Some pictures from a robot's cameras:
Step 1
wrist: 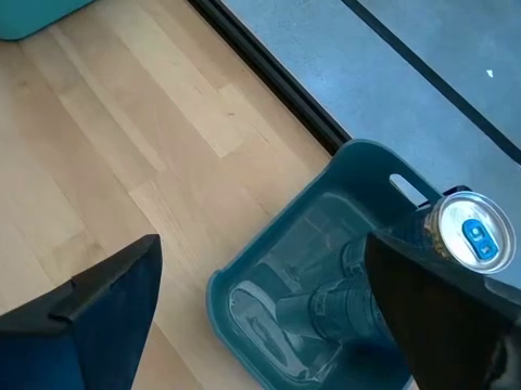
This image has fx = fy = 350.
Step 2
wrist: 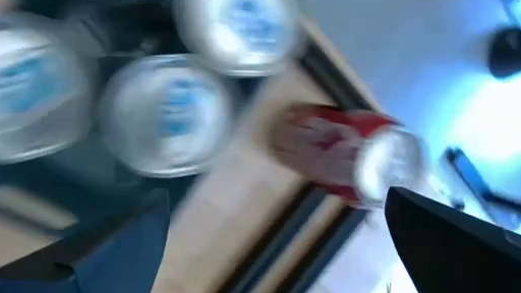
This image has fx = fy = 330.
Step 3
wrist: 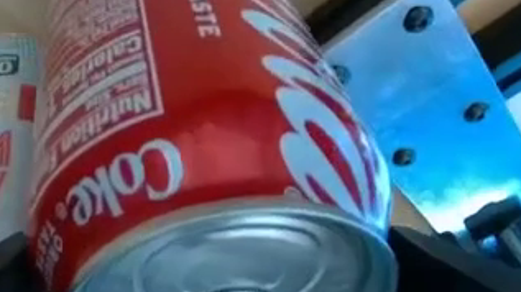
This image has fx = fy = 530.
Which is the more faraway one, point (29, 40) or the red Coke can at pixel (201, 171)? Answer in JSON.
{"result": "point (29, 40)"}
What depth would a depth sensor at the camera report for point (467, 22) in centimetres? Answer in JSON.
{"result_cm": 21.8}
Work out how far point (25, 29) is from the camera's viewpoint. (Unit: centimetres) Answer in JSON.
{"result_cm": 18.0}
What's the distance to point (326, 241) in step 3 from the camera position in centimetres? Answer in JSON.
{"result_cm": 8.5}
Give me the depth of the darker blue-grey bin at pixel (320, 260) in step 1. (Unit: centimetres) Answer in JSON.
{"result_cm": 33.9}
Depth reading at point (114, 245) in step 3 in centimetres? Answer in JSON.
{"result_cm": 7.4}
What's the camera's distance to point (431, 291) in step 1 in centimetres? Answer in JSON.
{"result_cm": 8.0}
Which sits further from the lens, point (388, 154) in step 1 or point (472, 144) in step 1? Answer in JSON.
{"result": "point (472, 144) in step 1"}
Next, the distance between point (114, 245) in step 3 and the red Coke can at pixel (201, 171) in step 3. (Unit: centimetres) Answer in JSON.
{"result_cm": 1.7}
